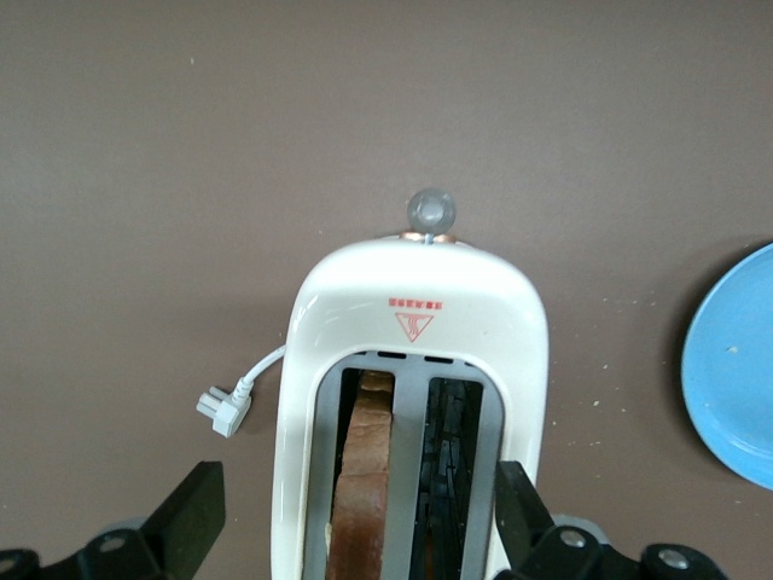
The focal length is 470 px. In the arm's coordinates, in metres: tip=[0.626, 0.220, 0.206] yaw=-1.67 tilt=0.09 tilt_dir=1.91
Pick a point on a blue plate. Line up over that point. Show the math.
Blue plate: at (728, 347)
Spot straight below the gripper: (376, 420)
Error right in the picture ≈ 0.252 m
Error up in the picture ≈ -0.009 m, ignoring height (the point only appears above the landing spot because of the viewpoint)
Picture right, in the arm's axes = (cos(yaw), sin(yaw)) = (cos(-1.67), sin(-1.67)) = (-0.099, -0.995)
Picture up, in the arm's axes = (-sin(yaw), cos(yaw)) = (0.995, -0.099)
Move = error right × picture right + error up × picture up = 0.252 × (-0.099, -0.995) + (-0.009) × (0.995, -0.099) = (-0.034, -0.250) m
Goal = tip + move = (0.626, 0.220) + (-0.034, -0.250) = (0.592, -0.030) m
Distance to move = √((-0.034)² + (-0.250)²) = 0.252 m
Already lined up (within 0.02 m)? 0.252 ≥ 0.02, so no
